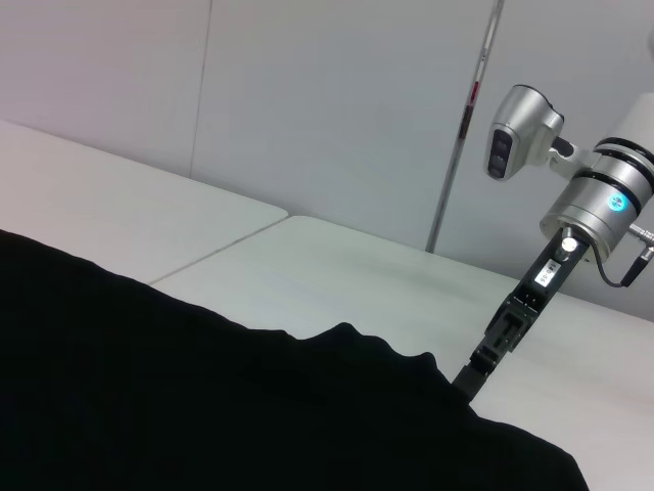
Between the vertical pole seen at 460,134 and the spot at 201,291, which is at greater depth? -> vertical pole seen at 460,134
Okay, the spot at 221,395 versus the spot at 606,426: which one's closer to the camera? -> spot at 221,395
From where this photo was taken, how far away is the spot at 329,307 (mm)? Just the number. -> 624
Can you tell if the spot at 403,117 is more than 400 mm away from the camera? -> Yes
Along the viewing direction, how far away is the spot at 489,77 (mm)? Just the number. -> 784
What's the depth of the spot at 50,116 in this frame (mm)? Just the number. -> 1017
